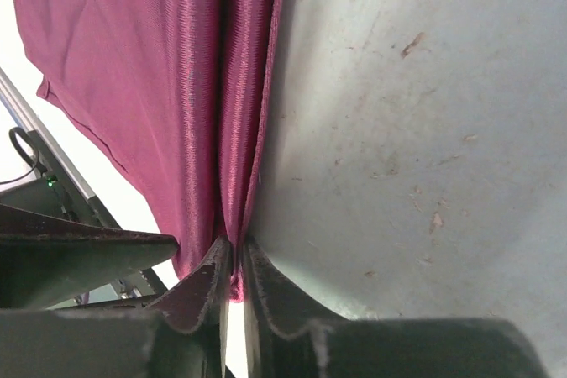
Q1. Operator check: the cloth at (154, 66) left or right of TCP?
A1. left

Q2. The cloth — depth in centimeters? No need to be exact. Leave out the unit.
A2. 14

